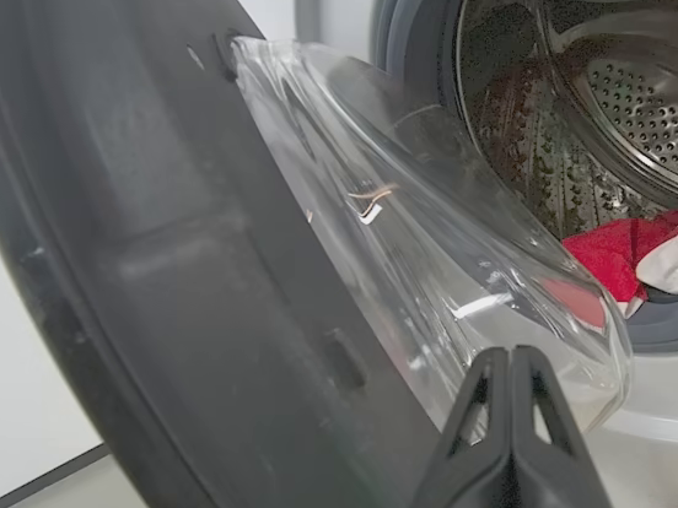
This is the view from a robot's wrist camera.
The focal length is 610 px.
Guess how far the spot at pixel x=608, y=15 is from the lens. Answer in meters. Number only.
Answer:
0.620
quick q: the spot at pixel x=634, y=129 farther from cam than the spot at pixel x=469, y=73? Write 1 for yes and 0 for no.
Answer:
1
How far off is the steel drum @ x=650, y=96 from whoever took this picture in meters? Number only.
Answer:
0.637
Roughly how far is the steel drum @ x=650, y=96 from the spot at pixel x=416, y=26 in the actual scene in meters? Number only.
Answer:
0.361
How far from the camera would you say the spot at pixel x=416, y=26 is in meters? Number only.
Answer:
0.433
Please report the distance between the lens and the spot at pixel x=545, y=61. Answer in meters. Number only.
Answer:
0.657
